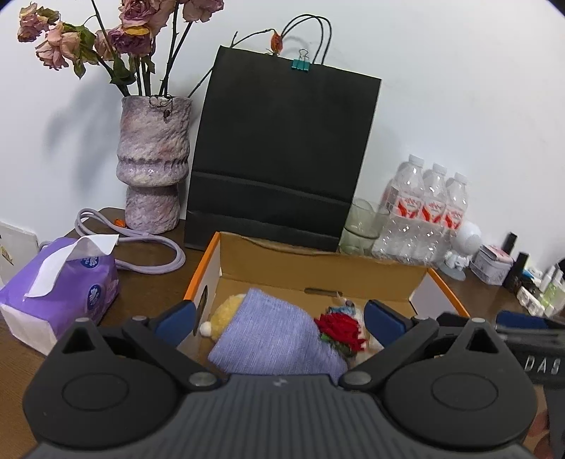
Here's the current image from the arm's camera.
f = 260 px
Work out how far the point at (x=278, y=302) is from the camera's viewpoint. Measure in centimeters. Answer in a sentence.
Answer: Measured from the camera, the point at (x=278, y=302) is 24.6 centimeters away.
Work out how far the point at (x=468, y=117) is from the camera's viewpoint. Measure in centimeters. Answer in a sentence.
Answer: Measured from the camera, the point at (x=468, y=117) is 43.7 centimeters away.
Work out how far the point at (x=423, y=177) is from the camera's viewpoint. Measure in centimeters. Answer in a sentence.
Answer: Measured from the camera, the point at (x=423, y=177) is 49.5 centimeters away.
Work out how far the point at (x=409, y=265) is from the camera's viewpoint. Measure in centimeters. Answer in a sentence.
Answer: Measured from the camera, the point at (x=409, y=265) is 37.0 centimeters away.
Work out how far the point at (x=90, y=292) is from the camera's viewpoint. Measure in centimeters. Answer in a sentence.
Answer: Measured from the camera, the point at (x=90, y=292) is 21.1 centimeters away.
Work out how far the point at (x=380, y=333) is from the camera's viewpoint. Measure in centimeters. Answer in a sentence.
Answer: Measured from the camera, the point at (x=380, y=333) is 12.1 centimeters away.
